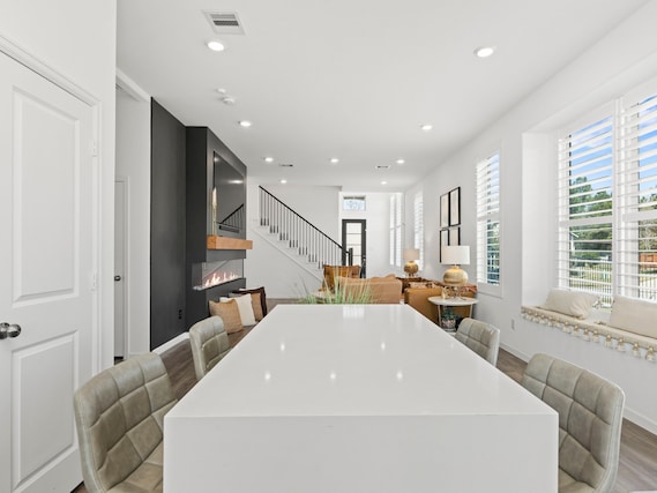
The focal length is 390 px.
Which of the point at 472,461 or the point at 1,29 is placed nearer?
the point at 472,461

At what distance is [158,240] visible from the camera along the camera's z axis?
14.6 feet

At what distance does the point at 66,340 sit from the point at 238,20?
7.53 feet

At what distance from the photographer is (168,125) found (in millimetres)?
4670

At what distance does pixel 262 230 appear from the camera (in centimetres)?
962

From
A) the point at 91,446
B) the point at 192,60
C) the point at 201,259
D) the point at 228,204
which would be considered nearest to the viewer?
the point at 91,446

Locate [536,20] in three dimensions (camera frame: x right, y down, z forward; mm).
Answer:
(1451, -1578, 2648)

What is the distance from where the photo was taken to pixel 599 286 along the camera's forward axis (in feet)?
10.8

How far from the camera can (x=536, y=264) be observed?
13.3ft

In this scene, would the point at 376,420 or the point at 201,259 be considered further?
the point at 201,259

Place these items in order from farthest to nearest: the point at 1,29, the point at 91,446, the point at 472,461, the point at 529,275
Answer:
1. the point at 529,275
2. the point at 1,29
3. the point at 91,446
4. the point at 472,461

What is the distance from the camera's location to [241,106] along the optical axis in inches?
174

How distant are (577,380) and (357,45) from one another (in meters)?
2.79

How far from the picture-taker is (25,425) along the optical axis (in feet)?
5.64

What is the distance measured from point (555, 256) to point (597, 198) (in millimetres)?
836

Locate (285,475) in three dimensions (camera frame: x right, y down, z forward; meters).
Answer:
(-0.08, 0.42, 0.71)

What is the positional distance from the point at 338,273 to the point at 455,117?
4289 millimetres

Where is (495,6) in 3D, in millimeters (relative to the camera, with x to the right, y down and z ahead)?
(1103, -1579, 2506)

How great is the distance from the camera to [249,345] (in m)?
1.31

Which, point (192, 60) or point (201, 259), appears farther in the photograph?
point (201, 259)

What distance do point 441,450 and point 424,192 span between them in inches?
319

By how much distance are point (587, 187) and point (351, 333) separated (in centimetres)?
312

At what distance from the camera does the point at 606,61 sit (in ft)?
9.30
